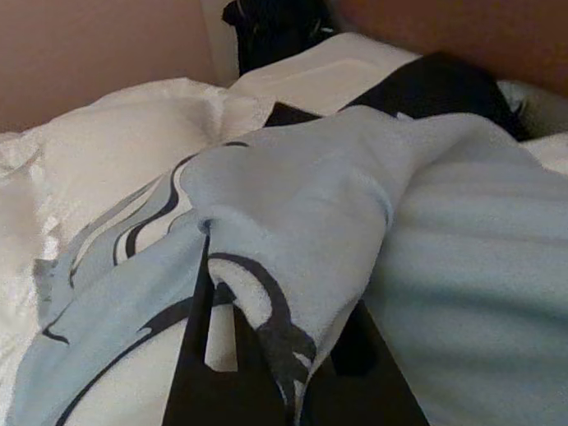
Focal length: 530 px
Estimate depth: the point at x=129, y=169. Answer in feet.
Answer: 2.9
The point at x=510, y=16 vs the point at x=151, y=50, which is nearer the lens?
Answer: point at x=510, y=16
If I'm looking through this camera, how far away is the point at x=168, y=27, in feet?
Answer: 6.7
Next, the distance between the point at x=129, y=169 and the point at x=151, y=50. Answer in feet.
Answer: 4.3
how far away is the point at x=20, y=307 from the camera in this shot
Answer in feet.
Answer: 2.4
